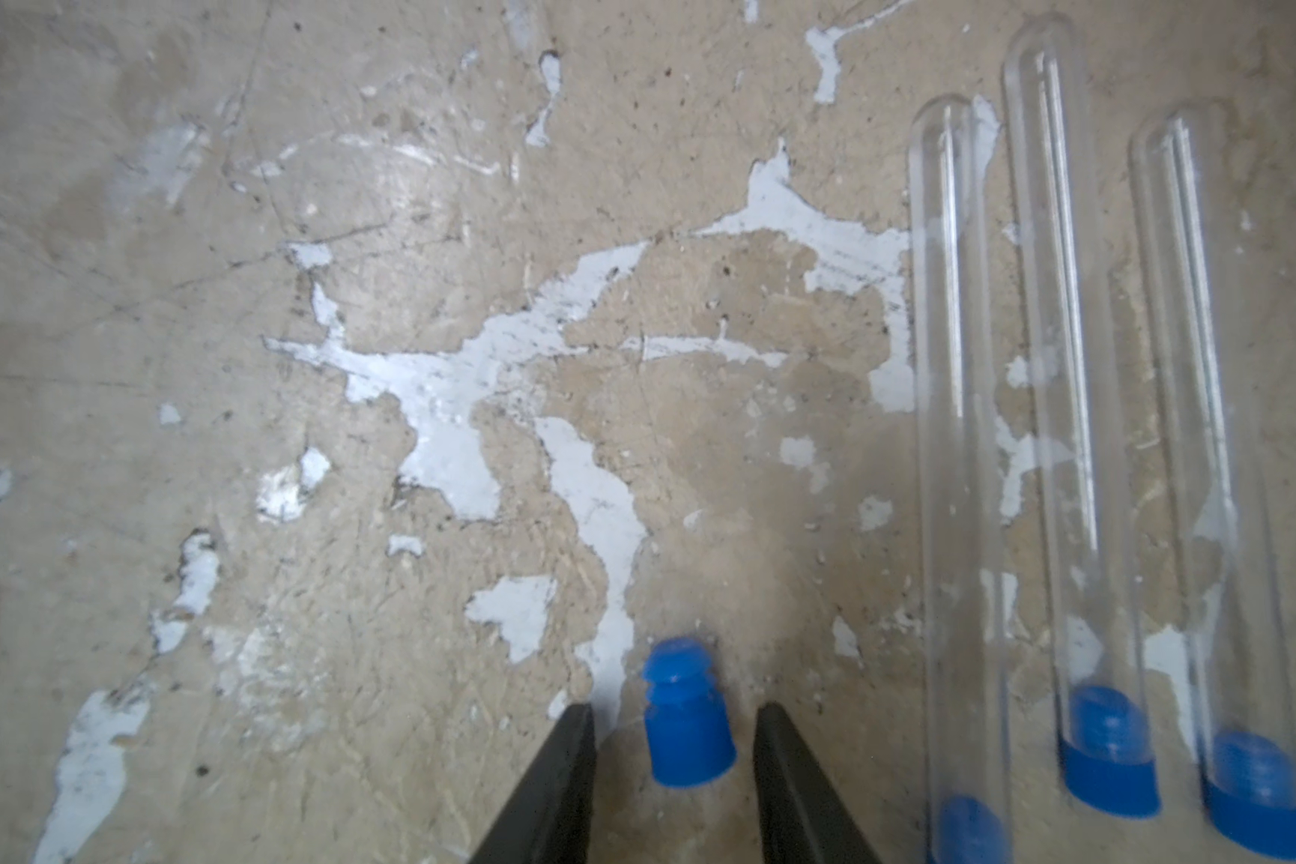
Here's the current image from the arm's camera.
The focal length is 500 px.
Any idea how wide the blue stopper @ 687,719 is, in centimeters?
1.5 centimeters.
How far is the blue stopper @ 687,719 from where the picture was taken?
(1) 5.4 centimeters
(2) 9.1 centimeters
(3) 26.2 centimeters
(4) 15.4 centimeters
2
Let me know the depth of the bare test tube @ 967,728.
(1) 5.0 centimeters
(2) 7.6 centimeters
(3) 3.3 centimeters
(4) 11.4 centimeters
4
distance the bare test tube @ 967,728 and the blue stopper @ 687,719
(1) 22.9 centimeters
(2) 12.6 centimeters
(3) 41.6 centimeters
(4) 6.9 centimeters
4
